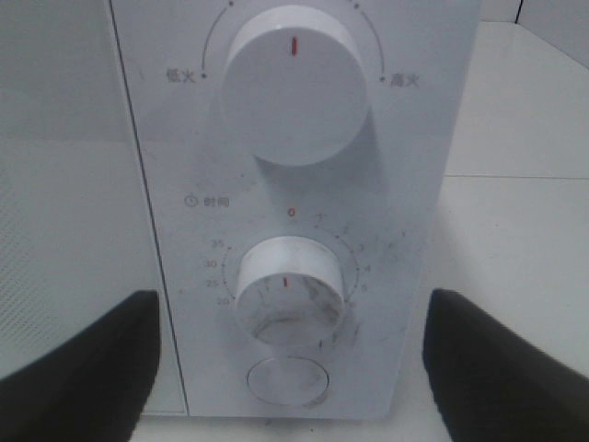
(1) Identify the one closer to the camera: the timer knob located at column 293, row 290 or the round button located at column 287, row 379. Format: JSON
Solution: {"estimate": "timer knob"}
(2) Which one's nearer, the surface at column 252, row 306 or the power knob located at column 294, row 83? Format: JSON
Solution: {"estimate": "power knob located at column 294, row 83"}
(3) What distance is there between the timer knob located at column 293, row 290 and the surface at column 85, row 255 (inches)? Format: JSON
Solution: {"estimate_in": 3.0}
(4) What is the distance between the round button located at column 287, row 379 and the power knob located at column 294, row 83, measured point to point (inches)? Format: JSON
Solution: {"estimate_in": 5.5}
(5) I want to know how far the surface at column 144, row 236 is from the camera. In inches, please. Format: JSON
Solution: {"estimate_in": 6.2}
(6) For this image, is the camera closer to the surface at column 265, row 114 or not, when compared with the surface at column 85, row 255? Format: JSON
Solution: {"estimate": true}
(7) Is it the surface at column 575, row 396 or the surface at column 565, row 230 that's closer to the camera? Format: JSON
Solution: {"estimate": "surface at column 575, row 396"}
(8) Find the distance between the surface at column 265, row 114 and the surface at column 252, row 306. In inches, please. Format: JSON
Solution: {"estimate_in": 2.6}
